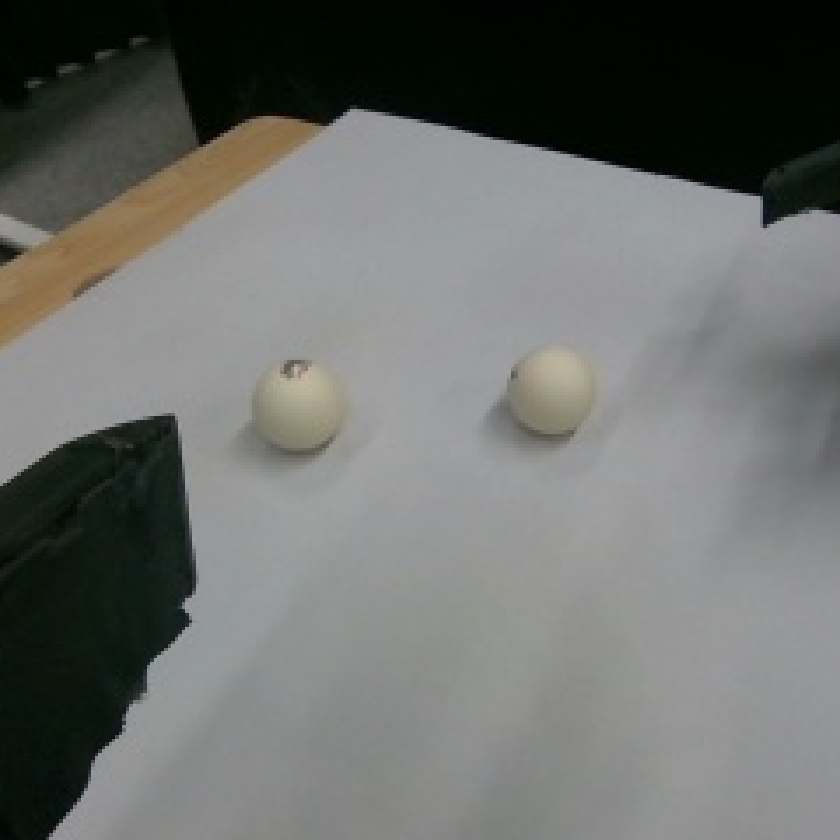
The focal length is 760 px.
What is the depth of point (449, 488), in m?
0.33
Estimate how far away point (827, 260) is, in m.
0.46
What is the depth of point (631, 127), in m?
0.95
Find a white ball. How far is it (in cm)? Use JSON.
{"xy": [299, 407], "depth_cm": 32.4}
